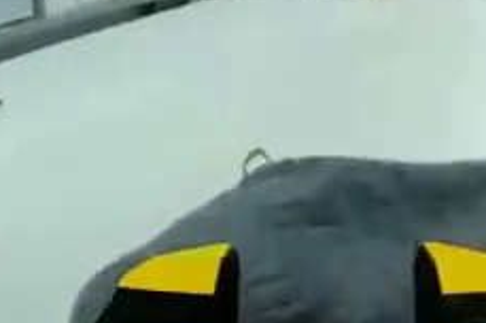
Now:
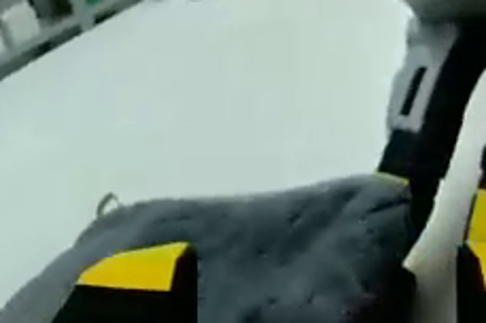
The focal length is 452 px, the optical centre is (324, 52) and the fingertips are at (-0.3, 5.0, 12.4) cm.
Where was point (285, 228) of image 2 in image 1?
[464, 184]
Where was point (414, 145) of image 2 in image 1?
out of view
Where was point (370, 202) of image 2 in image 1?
out of view
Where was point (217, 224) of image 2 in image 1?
[404, 183]
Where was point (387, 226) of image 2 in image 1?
out of view
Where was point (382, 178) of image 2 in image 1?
out of view
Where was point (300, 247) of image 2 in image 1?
[479, 200]
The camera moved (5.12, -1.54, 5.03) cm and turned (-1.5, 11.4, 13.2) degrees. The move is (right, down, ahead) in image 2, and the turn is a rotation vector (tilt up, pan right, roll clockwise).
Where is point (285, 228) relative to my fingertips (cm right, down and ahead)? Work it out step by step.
Match in image 1: (464, 184)
Lens distortion: too large to triangulate
Depth by eye ≈ 16.4 cm
Right of the camera ≈ -1.5 cm
Down from the camera ≈ 6.8 cm
From the fingertips = (right, down, depth) - fingertips = (-1.5, 6.8, 16.4) - (-0.3, 5.0, 12.4) = (-1.2, 1.8, 4.0) cm
Between the fingers? no
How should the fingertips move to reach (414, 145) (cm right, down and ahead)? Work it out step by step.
Match in image 1: out of view, so can't triangulate
Depth by eye ≈ 20.8 cm
Right of the camera ≈ 4.3 cm
Down from the camera ≈ 4.4 cm
From the fingertips = (right, down, depth) - fingertips = (4.3, 4.4, 20.8) - (-0.3, 5.0, 12.4) = (4.6, -0.6, 8.4) cm
Between the fingers? no
